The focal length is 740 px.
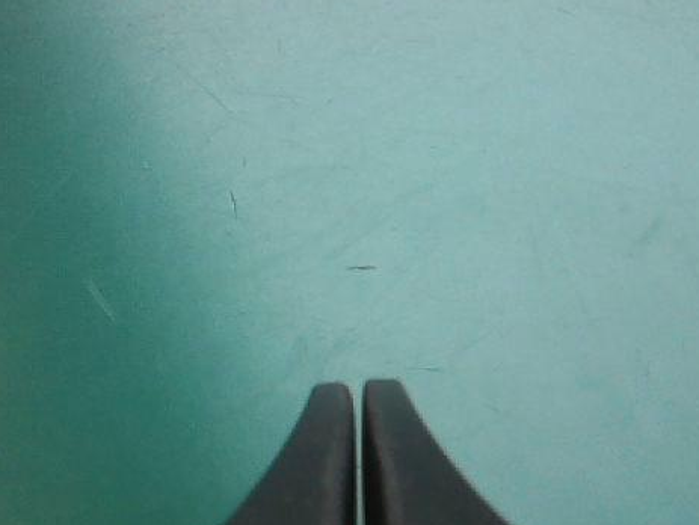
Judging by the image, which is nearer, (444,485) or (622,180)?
(444,485)

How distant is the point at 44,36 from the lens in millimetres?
283

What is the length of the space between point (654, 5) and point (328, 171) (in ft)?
0.479

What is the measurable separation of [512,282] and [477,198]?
0.033 metres

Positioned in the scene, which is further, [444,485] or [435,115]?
[435,115]

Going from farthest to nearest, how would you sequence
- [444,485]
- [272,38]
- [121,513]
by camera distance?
[272,38], [121,513], [444,485]

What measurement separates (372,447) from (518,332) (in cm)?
15.9

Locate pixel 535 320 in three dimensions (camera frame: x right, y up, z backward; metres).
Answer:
(0.061, -0.019, -0.248)

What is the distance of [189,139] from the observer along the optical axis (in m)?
0.269

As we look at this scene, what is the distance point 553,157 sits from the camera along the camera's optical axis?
0.879ft

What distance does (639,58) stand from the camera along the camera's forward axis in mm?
283

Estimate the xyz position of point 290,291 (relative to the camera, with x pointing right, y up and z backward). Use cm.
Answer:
(-2.0, -1.0, -25.0)

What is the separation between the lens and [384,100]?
0.275 meters

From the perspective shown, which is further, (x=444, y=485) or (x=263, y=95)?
(x=263, y=95)

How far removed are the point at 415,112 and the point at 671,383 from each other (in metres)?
0.127

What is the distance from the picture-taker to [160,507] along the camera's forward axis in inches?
8.92

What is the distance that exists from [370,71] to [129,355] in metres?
0.134

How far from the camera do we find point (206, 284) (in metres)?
0.250

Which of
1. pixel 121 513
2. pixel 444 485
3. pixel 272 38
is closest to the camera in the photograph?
pixel 444 485

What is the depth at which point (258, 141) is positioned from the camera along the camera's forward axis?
26.9cm

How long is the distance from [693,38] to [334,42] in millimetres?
138

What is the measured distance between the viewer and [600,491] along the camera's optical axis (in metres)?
0.231

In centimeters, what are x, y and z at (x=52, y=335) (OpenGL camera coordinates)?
(-9.6, -2.4, -24.4)
